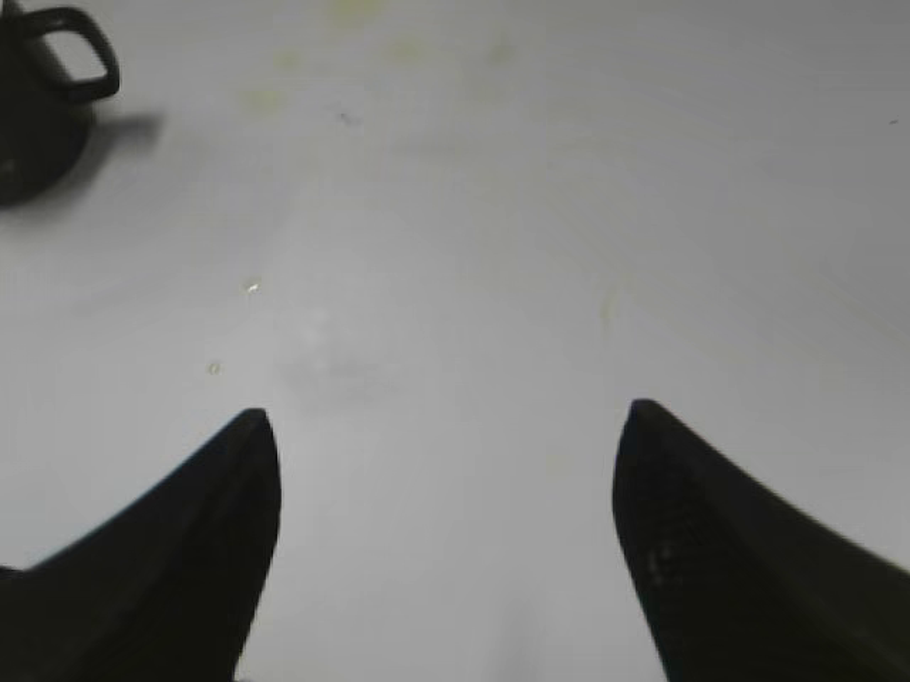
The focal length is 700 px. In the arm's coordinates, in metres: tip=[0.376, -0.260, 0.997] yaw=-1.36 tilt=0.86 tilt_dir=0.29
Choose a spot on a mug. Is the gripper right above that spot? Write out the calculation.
Mug: pixel (41, 100)
Going straight down, the gripper lands at: (483, 568)
Gap right in the picture ≈ -0.214 m
Gap up in the picture ≈ 0.221 m
Picture right, in the arm's axes = (cos(yaw), sin(yaw)) = (cos(-1.36), sin(-1.36)) = (0.209, -0.978)
Picture up, in the arm's axes = (-sin(yaw), cos(yaw)) = (0.978, 0.209)
Move = gap right · picture right + gap up · picture up = -0.214 · (0.209, -0.978) + 0.221 · (0.978, 0.209) = (0.171, 0.255) m
New position = tip + move = (0.376, -0.260) + (0.171, 0.255) = (0.547, -0.005) m
Length of the move = √(0.171² + 0.255²) = 0.307 m
Lined up (within 0.02 m)? 0.307 ≥ 0.02, so no
